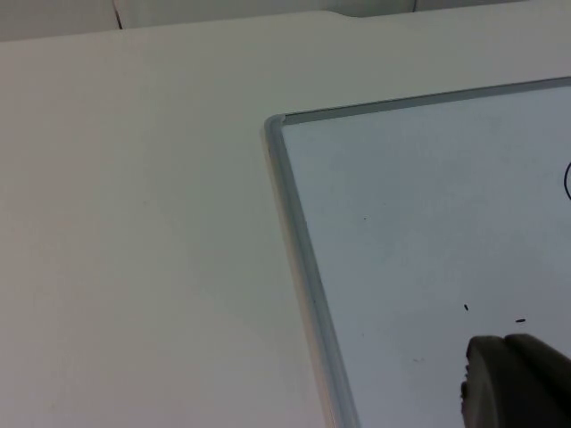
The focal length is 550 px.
Q: Do you think the point at (100,333) or the point at (58,58) is closer to the camera?
1: the point at (58,58) 2: the point at (100,333)
A: 2
Q: Figure out the depth difference between the point at (338,73) and the closer point at (434,215)
1: 5.6 inches 2: 2.6 inches 3: 26.9 inches 4: 12.3 inches
A: 1
Q: I want to know how far the point at (115,70) is from the camera.
1: 24.9 inches 2: 41.3 inches
A: 1
Q: Work out how far the point at (218,111) is from the camera's viewpoint.
1: 46.0 inches 2: 23.2 inches
A: 2
Q: What's the camera depth reading for the point at (97,64)?
1: 25.2 inches 2: 17.6 inches
A: 1
